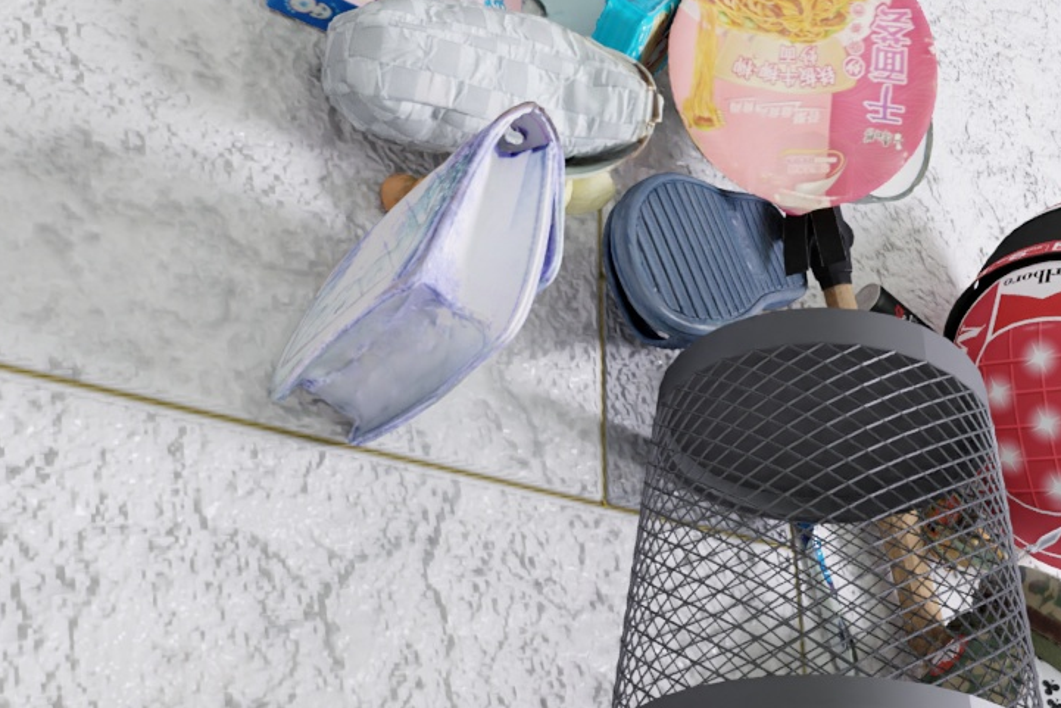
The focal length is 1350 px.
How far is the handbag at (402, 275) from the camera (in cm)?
64.7
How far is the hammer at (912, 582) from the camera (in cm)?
89.5
